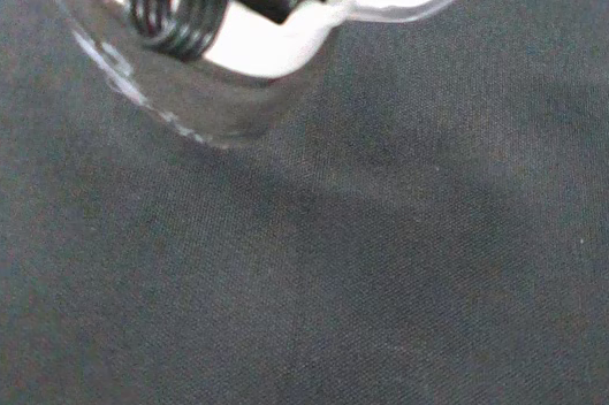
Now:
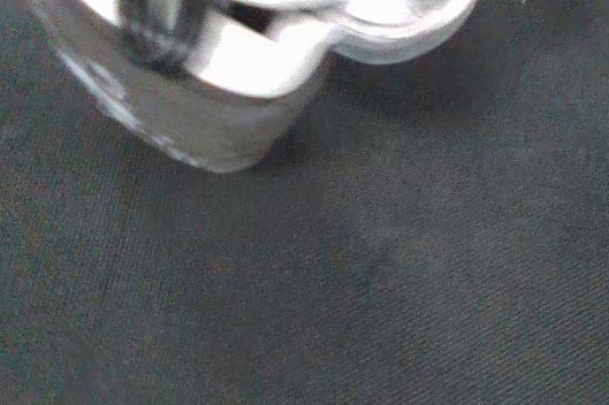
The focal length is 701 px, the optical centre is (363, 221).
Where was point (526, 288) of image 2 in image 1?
out of view
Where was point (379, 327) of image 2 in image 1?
out of view
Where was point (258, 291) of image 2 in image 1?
out of view
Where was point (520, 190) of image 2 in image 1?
out of view
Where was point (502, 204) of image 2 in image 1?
out of view
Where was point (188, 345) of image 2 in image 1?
out of view
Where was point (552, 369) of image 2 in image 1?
out of view
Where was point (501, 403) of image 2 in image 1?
out of view
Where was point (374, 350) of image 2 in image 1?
out of view
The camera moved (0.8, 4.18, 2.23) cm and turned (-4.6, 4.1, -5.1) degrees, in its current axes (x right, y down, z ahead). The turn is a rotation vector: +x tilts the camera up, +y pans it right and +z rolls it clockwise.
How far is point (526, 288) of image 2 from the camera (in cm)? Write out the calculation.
Same point in image 1: out of view, so can't triangulate
Estimated depth ≈ 13.0 cm
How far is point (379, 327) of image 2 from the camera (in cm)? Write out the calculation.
Same point in image 1: out of view, so can't triangulate
Estimated depth ≈ 12.1 cm
